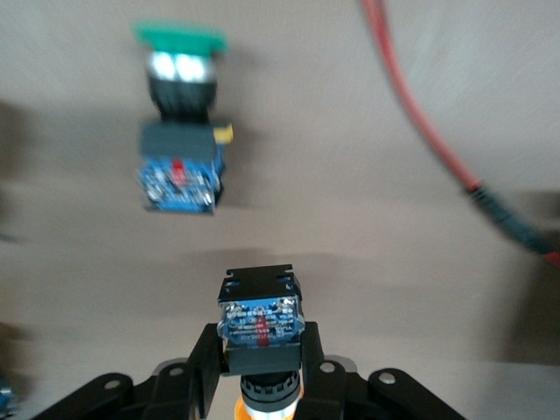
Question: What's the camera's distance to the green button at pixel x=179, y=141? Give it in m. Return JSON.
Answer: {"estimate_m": 0.147}

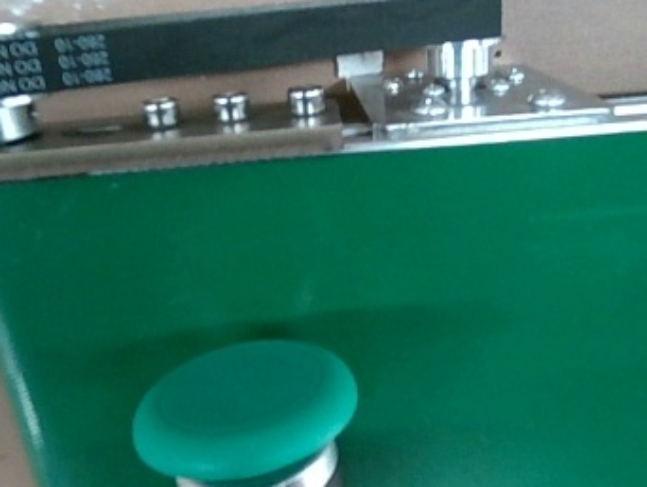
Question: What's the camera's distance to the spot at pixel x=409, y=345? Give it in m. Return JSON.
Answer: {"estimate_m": 0.161}

